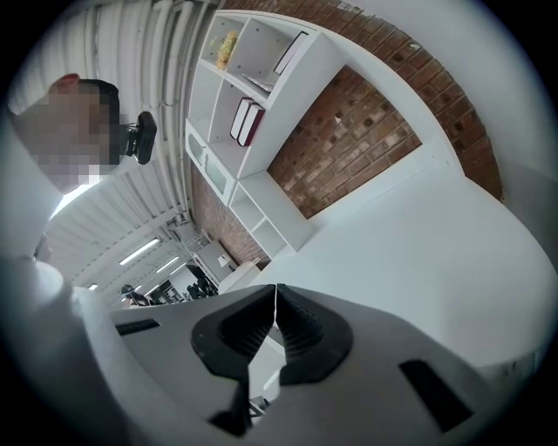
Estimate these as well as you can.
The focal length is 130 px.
Question: Is the surface at (214, 212) farther from the camera than the surface at (240, 260), or is it the other way around?
Answer: The surface at (240, 260).

Question: For this image, is the camera closer to the surface at (222, 131) or not, when compared with the surface at (197, 178)?
Answer: Yes.

Question: How far from the surface at (240, 260) is the surface at (197, 178)? A rough figure will do.
Answer: 1.7 metres.

